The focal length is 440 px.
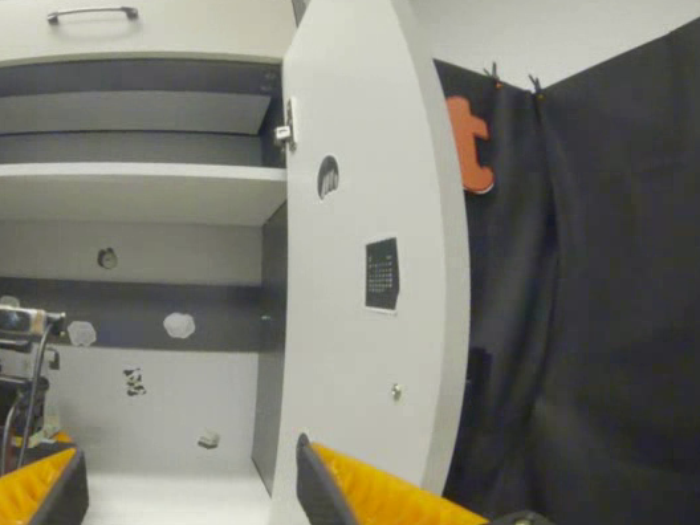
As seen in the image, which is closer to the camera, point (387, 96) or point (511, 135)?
point (387, 96)

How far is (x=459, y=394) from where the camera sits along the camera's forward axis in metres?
0.18

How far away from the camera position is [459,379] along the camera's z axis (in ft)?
0.59

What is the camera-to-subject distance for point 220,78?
48.8 centimetres

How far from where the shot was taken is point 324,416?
0.973 ft

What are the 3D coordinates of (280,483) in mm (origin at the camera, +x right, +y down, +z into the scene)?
(-52, 252, 375)

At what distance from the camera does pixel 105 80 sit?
17.13 inches

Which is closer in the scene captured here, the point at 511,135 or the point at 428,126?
the point at 428,126

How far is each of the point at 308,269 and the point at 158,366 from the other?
42.9 cm

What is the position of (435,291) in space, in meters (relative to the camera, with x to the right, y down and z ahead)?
(0.039, 0.014, 0.188)

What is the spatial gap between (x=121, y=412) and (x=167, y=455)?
0.12m

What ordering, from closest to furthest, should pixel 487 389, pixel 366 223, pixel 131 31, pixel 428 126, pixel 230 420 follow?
pixel 428 126
pixel 366 223
pixel 131 31
pixel 230 420
pixel 487 389

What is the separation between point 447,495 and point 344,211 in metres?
0.97

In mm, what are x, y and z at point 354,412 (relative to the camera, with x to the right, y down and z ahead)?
(8, 103, 248)

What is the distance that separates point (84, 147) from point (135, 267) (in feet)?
0.85

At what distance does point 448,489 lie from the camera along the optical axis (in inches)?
36.24

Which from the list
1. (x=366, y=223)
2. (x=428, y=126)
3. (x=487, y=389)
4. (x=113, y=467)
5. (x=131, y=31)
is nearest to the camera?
(x=428, y=126)

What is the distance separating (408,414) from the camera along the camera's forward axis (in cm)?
19.3

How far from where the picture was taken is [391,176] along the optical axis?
22.9cm

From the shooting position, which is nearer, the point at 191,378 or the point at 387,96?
the point at 387,96

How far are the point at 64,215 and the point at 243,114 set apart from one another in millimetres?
336

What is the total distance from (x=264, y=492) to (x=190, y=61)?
66.8 centimetres

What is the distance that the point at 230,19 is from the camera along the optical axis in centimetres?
45.0
